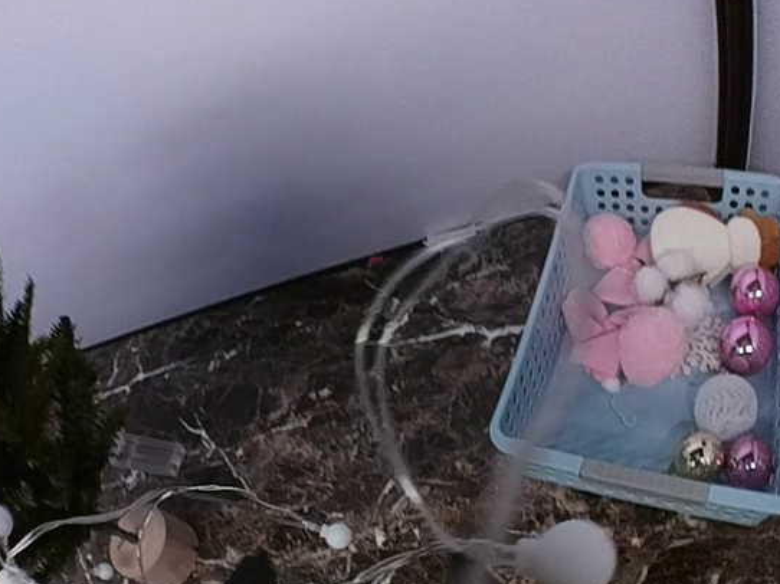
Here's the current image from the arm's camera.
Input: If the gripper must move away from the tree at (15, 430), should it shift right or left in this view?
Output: Right.
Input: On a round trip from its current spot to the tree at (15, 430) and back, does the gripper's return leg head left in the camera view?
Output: No.
